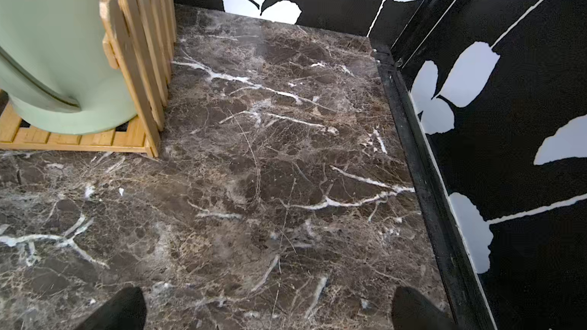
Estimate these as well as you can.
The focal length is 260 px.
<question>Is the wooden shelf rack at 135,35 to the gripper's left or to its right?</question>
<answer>left</answer>
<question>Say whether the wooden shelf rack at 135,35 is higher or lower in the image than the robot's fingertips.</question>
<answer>higher</answer>
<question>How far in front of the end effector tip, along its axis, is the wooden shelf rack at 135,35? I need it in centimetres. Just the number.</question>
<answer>16.6</answer>
